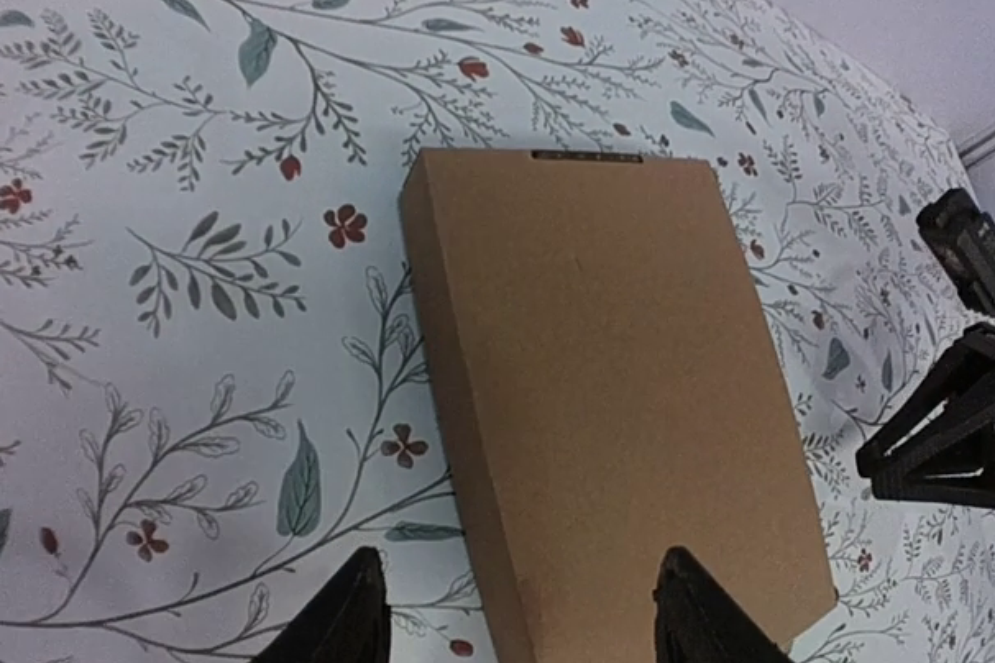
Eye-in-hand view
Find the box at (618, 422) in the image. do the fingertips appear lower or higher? lower
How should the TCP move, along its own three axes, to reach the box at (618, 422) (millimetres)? right by 30 mm, down by 22 mm, forward by 75 mm
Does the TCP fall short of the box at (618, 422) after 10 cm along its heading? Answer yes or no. no
